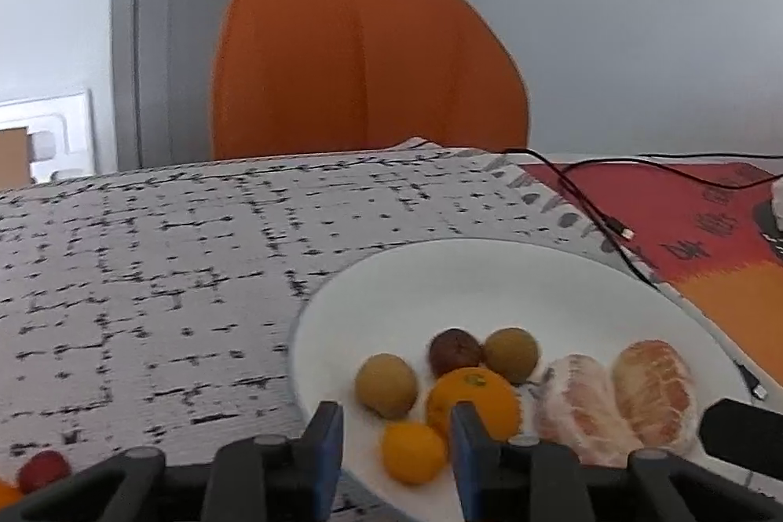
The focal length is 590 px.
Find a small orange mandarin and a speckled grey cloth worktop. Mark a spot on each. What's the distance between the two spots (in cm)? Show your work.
Small orange mandarin: pixel (412, 452), depth ≈ 20.7 cm
Speckled grey cloth worktop: pixel (38, 303), depth ≈ 28.1 cm
Difference across the image ≈ 21.2 cm
Depth difference = 28.1 - 20.7 = 7.4 cm
Total distance = √(difference across the image² + depth difference²) = √(21.2² + 7.4²) = 22.5 cm
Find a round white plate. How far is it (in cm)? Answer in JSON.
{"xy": [509, 279], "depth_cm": 31.4}
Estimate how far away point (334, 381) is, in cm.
23.4
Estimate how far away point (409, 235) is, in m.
0.394
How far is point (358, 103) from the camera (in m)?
0.778
